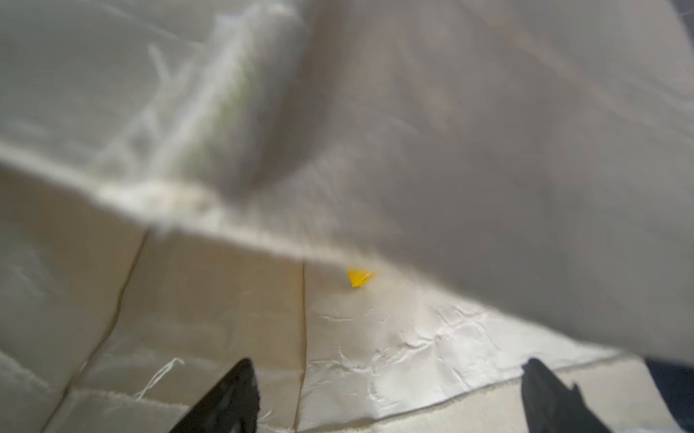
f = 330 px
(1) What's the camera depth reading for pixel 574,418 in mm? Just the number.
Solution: 69
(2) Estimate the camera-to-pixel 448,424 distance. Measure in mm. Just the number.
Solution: 205
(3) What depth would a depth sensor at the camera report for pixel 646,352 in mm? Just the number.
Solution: 136
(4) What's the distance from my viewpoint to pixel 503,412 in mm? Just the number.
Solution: 188
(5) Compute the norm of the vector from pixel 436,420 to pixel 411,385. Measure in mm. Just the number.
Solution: 23
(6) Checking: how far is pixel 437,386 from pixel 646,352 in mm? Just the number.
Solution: 115
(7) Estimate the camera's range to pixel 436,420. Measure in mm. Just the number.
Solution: 209
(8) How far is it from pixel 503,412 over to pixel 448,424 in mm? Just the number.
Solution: 35
